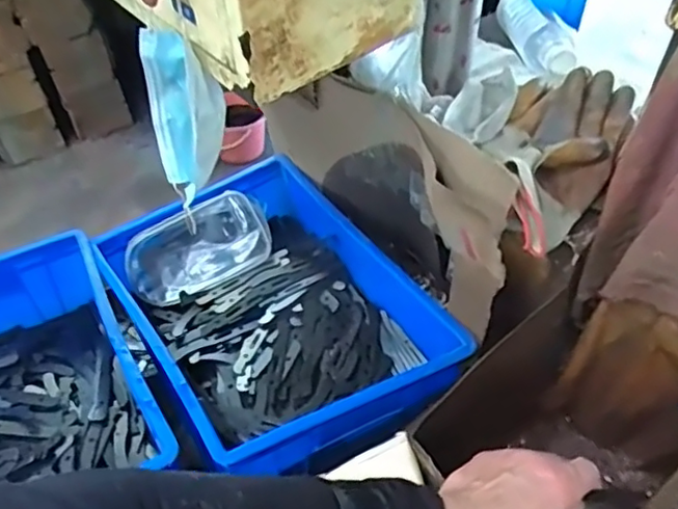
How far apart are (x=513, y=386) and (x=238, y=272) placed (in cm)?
39.5

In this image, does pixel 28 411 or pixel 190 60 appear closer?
pixel 190 60

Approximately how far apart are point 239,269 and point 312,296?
111 millimetres

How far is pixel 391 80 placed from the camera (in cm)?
65.0

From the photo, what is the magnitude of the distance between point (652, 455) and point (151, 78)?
0.63 metres

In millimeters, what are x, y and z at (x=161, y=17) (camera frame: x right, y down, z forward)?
(-171, -228, 610)

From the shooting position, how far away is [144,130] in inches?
78.94

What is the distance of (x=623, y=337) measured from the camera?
0.57 meters

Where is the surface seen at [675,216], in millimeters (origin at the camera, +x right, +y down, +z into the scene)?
(255, -29, 502)

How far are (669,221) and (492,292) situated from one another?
0.18 meters

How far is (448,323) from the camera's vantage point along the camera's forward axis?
0.71 m

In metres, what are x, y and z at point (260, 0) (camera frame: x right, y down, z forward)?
(-0.059, -0.189, 0.476)

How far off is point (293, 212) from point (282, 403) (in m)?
0.31

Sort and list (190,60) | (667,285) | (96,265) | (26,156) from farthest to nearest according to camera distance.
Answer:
(26,156) → (96,265) → (190,60) → (667,285)

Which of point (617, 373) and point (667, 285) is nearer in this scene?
point (667, 285)

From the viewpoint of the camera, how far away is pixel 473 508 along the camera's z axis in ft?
1.39

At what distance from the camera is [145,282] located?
84.6 centimetres

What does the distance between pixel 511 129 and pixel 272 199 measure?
0.37 meters

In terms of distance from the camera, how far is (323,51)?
55.1 cm

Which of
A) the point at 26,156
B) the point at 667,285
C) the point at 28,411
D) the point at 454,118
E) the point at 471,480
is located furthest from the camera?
the point at 26,156

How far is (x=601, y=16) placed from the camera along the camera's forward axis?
29.92 inches

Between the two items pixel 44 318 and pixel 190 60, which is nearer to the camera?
pixel 190 60

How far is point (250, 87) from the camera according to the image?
0.53 meters
